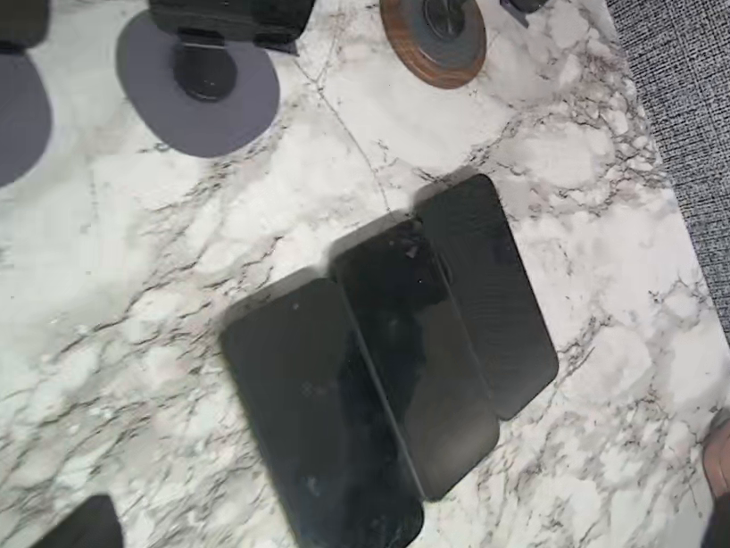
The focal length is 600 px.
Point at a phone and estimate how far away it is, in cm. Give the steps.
Position in the image: (293, 347)
Edges: (266, 466), (388, 419)
Apparent span = sqrt((388 - 266)**2 + (466 - 419)**2) = 131 px
Real span ~ 7.1 cm
Depth = focal length * real span / apparent span = 600 * 7.1 / 131 = 32.5 cm
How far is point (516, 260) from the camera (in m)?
0.421
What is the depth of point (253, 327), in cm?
30.3
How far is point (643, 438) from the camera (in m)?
0.476
